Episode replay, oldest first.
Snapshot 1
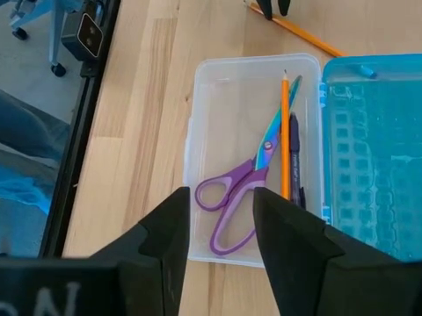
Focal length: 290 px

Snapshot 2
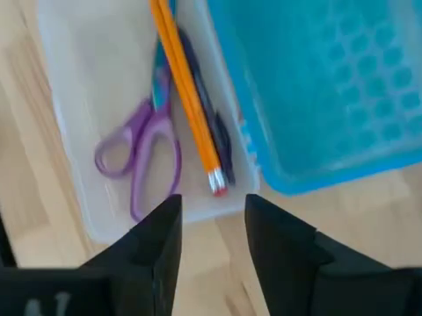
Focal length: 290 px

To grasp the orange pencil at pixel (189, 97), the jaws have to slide left.
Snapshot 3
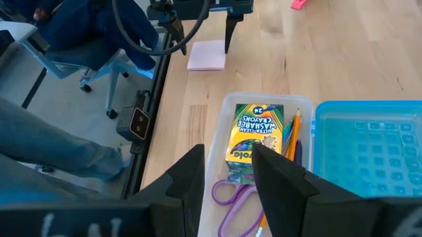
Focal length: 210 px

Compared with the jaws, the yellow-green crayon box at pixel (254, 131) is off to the right.
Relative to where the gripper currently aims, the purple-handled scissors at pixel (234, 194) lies 0.9 inches to the right and 5.7 inches down.
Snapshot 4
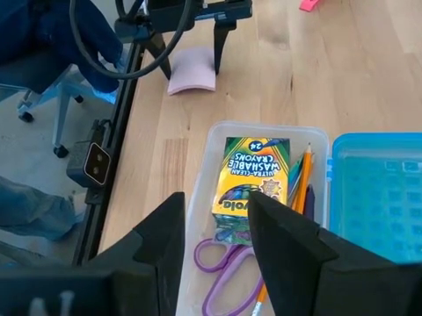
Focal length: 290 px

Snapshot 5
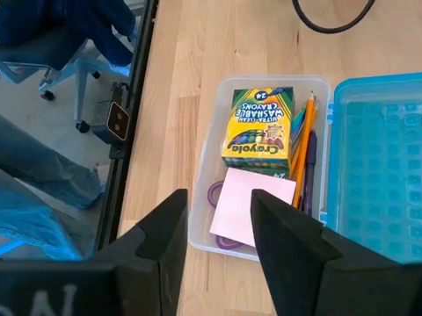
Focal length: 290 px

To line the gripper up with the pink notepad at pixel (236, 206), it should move 1.5 inches to the right and 4.1 inches down.
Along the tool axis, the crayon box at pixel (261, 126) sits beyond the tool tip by 8.4 inches.
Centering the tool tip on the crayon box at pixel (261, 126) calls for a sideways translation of 2.7 inches to the right.
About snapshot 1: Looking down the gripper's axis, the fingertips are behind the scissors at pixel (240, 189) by 6.8 inches.
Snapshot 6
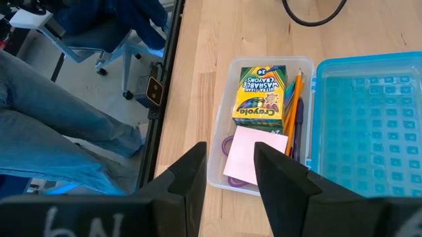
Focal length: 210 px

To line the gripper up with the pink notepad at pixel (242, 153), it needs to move 1.5 inches to the right.
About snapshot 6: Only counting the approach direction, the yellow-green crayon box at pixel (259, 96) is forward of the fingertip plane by 8.4 inches.
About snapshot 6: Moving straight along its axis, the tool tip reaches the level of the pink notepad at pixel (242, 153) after 7.0 inches.
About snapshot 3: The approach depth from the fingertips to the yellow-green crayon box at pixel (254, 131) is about 6.8 inches.
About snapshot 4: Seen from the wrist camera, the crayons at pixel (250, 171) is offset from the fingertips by 2.0 inches to the right.
